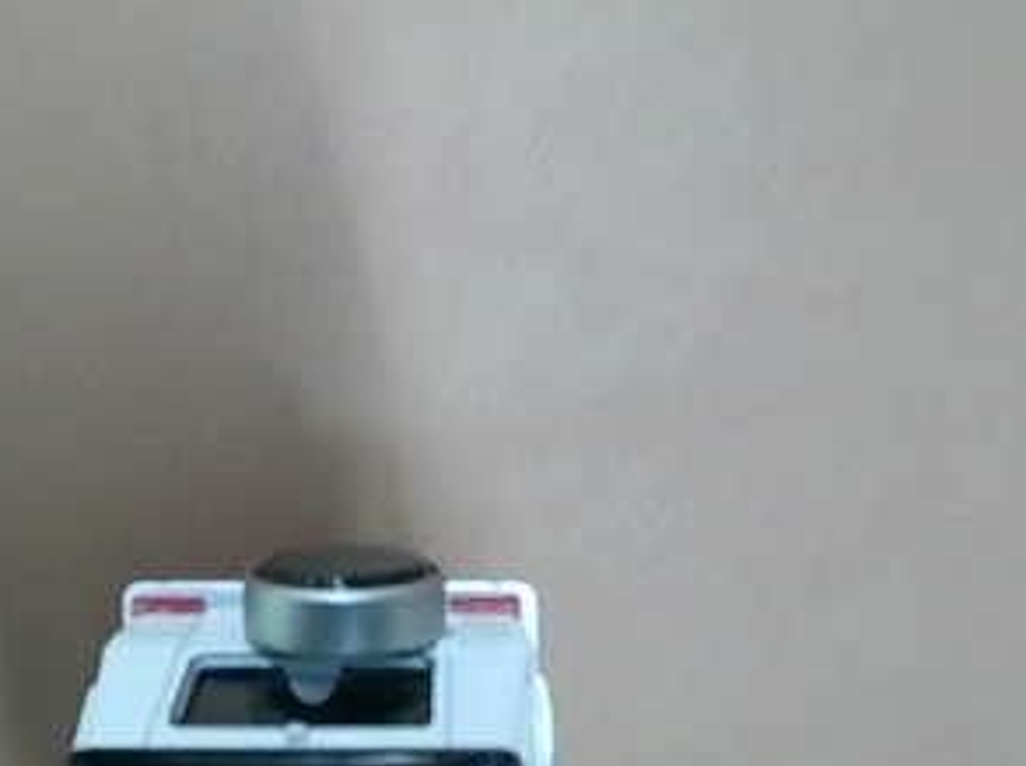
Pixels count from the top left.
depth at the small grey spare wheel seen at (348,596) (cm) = 14.4
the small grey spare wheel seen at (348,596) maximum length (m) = 0.022
